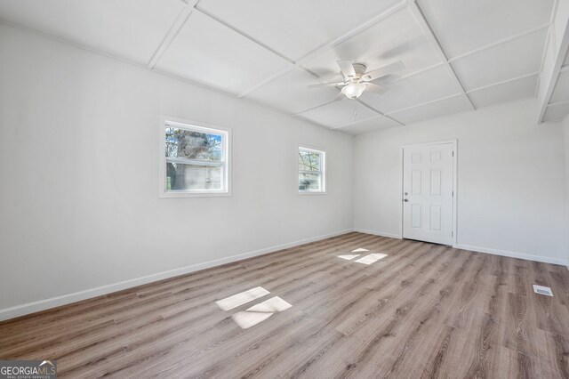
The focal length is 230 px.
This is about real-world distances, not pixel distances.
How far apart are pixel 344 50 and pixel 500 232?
4.36 meters

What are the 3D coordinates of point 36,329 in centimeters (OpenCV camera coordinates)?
(-216, 122, 198)

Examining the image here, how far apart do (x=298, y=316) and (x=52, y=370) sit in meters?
1.83

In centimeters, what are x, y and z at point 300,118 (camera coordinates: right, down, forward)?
(35, -151, 485)

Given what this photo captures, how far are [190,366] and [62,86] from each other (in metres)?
2.97

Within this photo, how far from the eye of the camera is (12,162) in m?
2.14

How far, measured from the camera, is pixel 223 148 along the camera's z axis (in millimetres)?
3689

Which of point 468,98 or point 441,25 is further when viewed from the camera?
point 468,98

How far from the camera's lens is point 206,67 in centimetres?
287

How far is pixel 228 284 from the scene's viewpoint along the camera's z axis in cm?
292

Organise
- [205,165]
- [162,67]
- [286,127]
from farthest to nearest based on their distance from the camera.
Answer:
[286,127] → [205,165] → [162,67]

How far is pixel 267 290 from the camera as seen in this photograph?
2746 millimetres

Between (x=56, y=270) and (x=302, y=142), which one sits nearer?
(x=56, y=270)

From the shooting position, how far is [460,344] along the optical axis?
5.91ft

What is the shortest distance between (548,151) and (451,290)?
3.14 meters

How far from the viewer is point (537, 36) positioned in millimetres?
2248

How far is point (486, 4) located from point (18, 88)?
4.30 m

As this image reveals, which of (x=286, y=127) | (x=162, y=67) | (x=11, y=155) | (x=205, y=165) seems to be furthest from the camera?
(x=286, y=127)

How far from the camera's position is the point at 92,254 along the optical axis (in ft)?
8.34

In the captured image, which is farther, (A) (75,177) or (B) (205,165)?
(B) (205,165)

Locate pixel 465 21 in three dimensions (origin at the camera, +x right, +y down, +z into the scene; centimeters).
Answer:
(167, -155, 209)

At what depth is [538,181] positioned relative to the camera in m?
3.82

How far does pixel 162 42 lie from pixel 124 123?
1.04 metres
